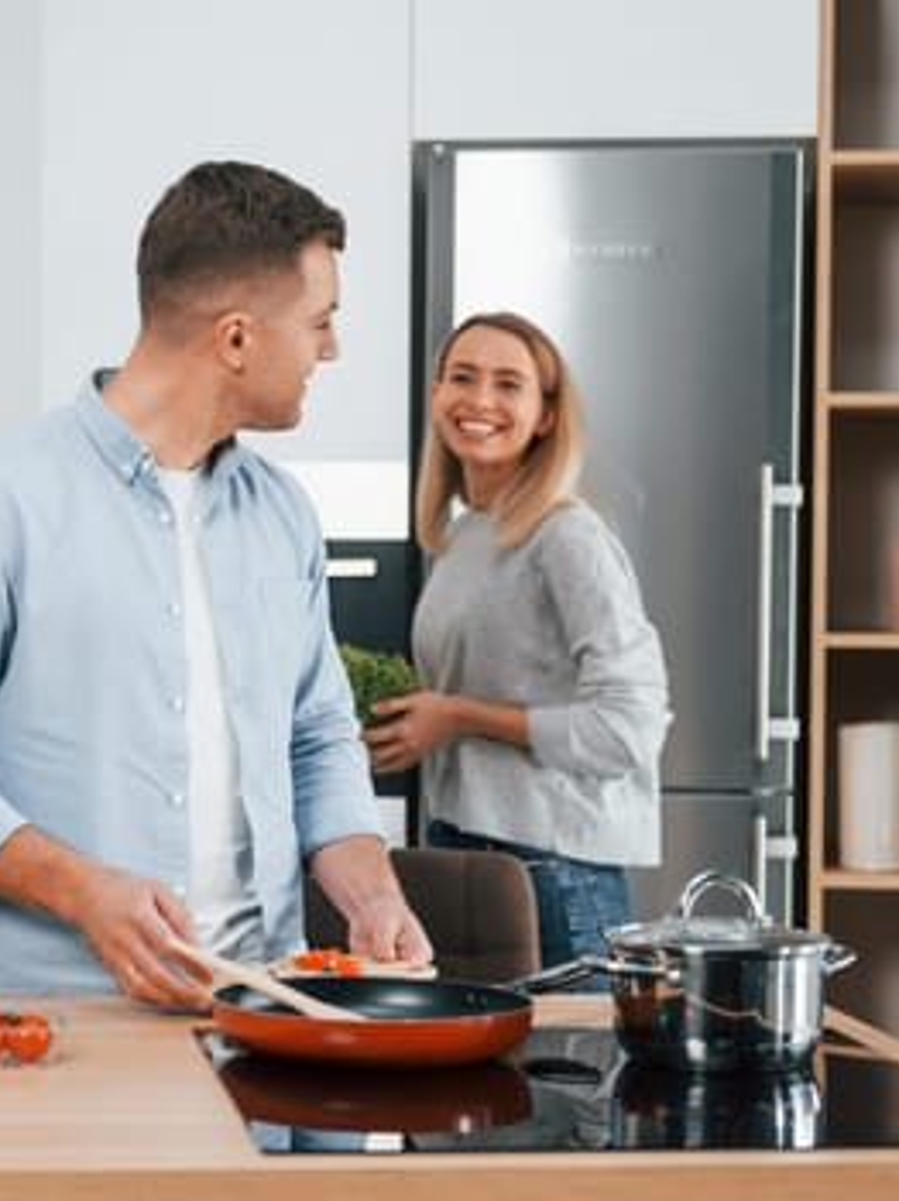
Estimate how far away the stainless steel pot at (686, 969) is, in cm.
181.2
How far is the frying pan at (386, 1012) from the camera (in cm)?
180.5
